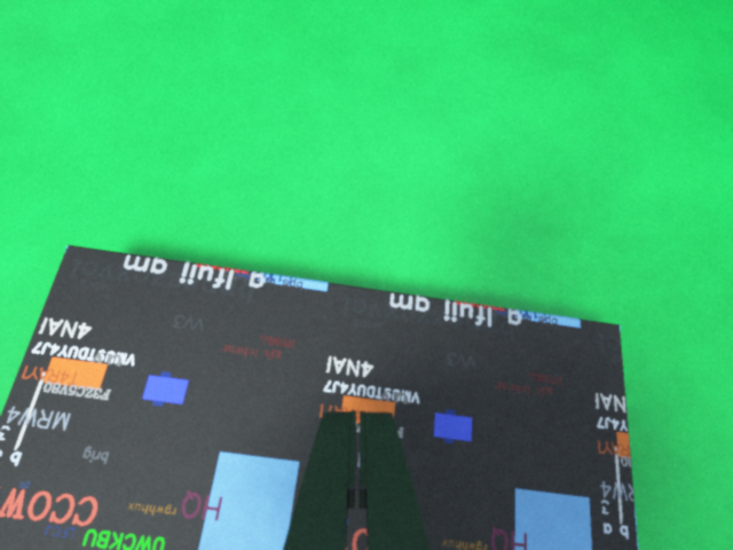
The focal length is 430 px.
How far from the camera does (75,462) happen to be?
0.381 ft

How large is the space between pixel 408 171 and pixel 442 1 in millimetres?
106

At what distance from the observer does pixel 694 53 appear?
22.9 cm

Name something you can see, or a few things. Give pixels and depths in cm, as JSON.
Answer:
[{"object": "box", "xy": [243, 391], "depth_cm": 12.6}]

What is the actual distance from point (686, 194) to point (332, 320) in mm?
178

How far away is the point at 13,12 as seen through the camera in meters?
0.196

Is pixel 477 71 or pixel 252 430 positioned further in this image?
pixel 477 71

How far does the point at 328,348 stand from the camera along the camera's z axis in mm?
133

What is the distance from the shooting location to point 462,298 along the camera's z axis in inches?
6.70

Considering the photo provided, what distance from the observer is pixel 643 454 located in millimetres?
157

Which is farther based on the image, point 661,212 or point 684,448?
point 661,212

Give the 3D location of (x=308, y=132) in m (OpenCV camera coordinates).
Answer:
(-0.026, -0.063, 0.189)

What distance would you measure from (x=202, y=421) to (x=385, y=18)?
0.203 meters

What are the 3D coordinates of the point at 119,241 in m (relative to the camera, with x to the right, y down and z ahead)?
(-0.095, -0.013, 0.165)

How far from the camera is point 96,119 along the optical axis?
0.181 metres

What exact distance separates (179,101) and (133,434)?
0.460ft

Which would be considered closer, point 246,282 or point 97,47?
point 246,282

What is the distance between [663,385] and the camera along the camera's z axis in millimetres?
166
